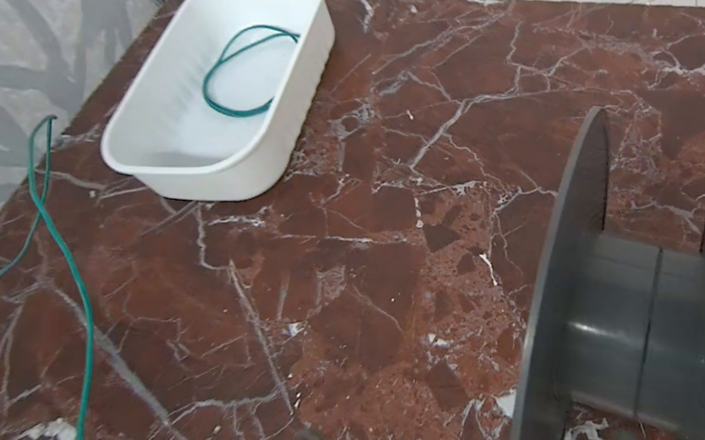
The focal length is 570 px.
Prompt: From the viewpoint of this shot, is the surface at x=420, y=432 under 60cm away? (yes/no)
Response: Yes.

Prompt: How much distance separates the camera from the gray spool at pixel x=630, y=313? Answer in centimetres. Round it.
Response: Approx. 24cm.

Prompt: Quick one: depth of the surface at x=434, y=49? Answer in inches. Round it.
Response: Approx. 22in.

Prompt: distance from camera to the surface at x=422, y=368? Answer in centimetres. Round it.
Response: Approx. 42cm.

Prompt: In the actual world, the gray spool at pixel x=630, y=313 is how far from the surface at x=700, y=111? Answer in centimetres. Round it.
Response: Approx. 27cm.

